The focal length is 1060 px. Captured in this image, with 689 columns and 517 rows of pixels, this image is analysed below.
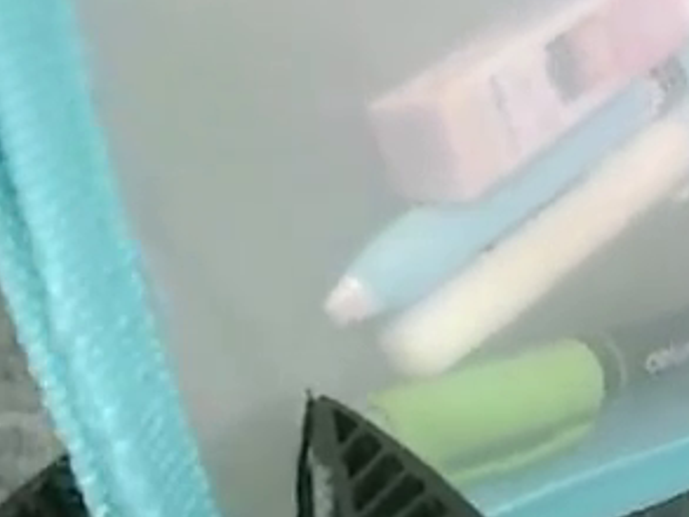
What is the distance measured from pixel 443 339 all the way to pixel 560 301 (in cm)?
2.4

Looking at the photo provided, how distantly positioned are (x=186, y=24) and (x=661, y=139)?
0.09 meters

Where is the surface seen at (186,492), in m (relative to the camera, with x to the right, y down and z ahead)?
(-0.017, 0.025, 0.111)

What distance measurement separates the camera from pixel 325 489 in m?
0.12

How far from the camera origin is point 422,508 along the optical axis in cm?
11.1

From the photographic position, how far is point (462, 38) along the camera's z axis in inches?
7.24

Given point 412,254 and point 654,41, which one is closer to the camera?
point 412,254

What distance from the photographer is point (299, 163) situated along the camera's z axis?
16.9 cm

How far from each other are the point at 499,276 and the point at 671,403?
0.04 metres

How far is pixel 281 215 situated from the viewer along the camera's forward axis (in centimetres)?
16.7

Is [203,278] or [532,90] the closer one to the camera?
[203,278]

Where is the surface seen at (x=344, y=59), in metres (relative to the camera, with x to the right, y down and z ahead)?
(0.000, -0.033, 0.175)

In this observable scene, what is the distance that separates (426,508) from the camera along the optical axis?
11.1 cm

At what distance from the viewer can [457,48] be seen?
7.22 inches

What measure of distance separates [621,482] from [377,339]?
0.177 ft

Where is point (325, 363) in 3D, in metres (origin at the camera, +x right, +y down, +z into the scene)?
(-0.003, 0.017, 0.168)

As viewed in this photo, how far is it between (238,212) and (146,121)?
20mm

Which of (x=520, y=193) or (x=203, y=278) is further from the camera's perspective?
(x=520, y=193)

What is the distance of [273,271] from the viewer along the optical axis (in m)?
0.17

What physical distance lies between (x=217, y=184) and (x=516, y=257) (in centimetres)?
5.5

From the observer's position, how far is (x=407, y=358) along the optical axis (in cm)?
17.4
